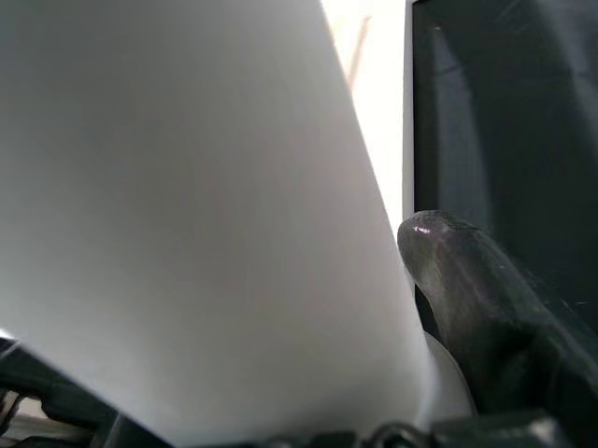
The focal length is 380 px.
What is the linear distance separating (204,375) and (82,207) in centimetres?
3.4

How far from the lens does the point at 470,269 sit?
0.223 feet

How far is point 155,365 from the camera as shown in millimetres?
60

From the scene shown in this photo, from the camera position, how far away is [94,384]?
0.198 feet

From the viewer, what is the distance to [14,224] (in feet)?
0.152

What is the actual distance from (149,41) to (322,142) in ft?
0.084

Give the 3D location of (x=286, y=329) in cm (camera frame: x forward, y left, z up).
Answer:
(6.1, 0.2, -1.8)

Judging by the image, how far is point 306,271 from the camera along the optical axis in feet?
0.192

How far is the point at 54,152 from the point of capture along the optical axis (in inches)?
1.75

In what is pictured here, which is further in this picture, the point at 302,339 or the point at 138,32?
the point at 302,339

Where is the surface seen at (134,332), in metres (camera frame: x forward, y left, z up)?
(0.056, 0.025, -0.017)

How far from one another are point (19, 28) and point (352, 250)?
50 mm

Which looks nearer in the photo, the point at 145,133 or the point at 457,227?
the point at 145,133

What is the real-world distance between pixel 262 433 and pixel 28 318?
0.042 metres

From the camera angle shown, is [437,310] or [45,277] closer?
[45,277]

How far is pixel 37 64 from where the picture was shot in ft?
0.133

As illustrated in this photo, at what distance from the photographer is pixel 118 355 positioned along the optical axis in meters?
0.058

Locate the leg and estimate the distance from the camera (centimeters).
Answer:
(188, 214), 5.1 centimeters
